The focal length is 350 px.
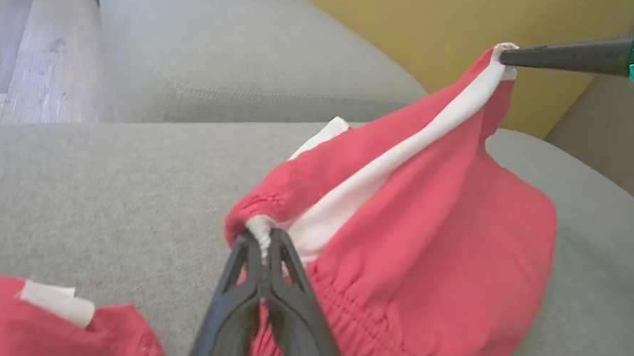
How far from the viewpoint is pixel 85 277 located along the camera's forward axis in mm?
153

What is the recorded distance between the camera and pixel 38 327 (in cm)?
9.0

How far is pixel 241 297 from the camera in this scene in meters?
0.075

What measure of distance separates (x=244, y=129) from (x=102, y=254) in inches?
7.75

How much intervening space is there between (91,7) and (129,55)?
1320 mm

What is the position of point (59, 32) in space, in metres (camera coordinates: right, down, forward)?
(-0.962, -0.556, 1.218)

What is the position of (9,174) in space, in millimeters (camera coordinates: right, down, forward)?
(-197, -4, 197)

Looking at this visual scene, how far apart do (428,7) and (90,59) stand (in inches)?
41.25

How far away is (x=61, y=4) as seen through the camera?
1440mm

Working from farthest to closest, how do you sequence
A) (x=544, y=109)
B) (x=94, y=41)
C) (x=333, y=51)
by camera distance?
1. (x=94, y=41)
2. (x=544, y=109)
3. (x=333, y=51)

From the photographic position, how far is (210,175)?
0.833 ft

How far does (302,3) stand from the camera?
38.13 inches

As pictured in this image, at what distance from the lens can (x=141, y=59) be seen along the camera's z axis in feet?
1.678

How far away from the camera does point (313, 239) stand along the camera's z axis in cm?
12.9

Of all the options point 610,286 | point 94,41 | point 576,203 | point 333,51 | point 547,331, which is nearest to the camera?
point 547,331

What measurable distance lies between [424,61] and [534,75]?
0.206m

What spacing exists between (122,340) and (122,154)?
0.165 metres

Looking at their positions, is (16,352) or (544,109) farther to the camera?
(544,109)

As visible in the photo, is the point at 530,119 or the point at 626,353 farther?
the point at 530,119

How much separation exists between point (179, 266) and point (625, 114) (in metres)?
0.955

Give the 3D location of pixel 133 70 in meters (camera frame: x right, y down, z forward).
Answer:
(-0.280, -0.167, 0.517)

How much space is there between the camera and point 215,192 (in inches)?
9.32

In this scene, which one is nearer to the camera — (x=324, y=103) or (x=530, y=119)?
(x=324, y=103)
